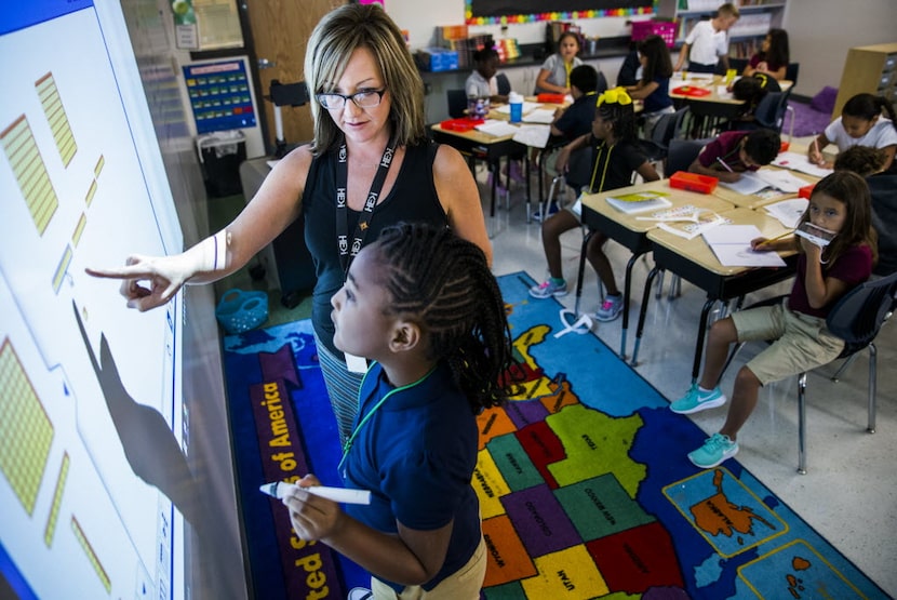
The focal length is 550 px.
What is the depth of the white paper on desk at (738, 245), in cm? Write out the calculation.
Edges: (702, 233), (784, 266)
Actual span ~ 37.3 cm
Span in the image = sqrt((784 - 702)**2 + (266 - 233)**2) = 88 px
Depth = focal length * actual span / span in the image = 550 * 37.3 / 88 = 233.1 cm
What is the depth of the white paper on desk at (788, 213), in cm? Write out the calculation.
Edges: (763, 207), (807, 207)
Actual span ~ 21.0 cm
Span in the image = 807 - 763 = 44 px
Depth = focal length * actual span / span in the image = 550 * 21.0 / 44 = 262.5 cm
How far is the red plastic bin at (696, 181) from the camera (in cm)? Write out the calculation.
Edges: (669, 178), (716, 187)
Actual span ~ 25.5 cm
Span in the image = sqrt((716 - 669)**2 + (187 - 178)**2) = 48 px
Depth = focal length * actual span / span in the image = 550 * 25.5 / 48 = 292.2 cm
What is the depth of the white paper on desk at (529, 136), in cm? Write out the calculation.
Edges: (512, 136), (549, 136)
Actual span ~ 27.1 cm
Span in the image = 549 - 512 = 37 px
Depth = focal length * actual span / span in the image = 550 * 27.1 / 37 = 402.8 cm
